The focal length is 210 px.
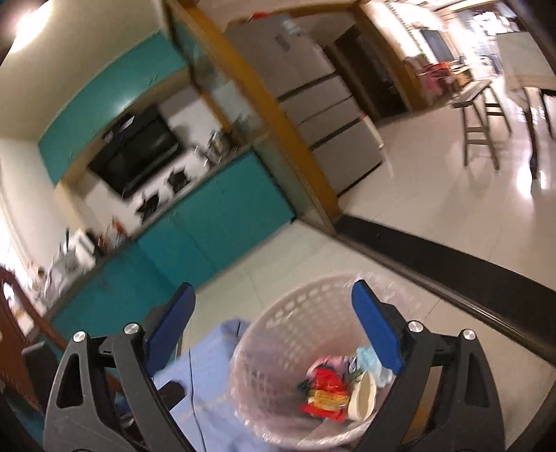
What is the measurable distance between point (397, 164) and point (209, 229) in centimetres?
177.7

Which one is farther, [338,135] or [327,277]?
[338,135]

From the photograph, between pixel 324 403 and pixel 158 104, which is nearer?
pixel 324 403

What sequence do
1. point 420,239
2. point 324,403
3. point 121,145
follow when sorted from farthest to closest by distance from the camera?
point 121,145 > point 420,239 > point 324,403

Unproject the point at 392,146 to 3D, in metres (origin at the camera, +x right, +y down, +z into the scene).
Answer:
(1.376, -0.938, 2.108)

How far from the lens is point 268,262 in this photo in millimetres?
1591

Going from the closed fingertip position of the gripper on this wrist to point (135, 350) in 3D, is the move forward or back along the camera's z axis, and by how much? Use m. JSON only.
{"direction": "back", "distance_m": 0.074}

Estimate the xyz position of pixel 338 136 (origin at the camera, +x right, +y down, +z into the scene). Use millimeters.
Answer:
(543, -774, 1676)

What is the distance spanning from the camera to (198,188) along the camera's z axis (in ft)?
5.357

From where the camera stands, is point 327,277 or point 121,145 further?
point 121,145

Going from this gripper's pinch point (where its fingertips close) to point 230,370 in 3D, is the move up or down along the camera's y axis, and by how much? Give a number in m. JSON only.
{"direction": "down", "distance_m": 0.188}

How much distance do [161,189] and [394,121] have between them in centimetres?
368.2

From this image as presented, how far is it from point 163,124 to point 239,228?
1236mm

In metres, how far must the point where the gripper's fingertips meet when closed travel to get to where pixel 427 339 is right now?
0.092

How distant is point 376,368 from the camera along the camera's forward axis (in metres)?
0.243

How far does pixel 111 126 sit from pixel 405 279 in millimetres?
2493

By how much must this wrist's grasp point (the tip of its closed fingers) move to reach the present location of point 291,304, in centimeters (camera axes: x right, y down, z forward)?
(2.7, 10.0, 22.8)

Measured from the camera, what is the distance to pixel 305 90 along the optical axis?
1513mm

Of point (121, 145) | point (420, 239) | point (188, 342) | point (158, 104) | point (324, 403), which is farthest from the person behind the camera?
point (158, 104)

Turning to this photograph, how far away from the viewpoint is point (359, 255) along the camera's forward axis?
1076 mm

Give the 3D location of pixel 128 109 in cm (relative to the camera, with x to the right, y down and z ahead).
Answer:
(-136.2, -108.3, 141.6)

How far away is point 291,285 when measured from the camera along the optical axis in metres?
1.207

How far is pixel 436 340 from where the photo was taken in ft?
0.183

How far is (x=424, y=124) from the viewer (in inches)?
83.39

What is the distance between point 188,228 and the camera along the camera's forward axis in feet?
5.496

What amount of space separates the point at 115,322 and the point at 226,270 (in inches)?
44.08

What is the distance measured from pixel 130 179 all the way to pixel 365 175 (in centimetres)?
232.6
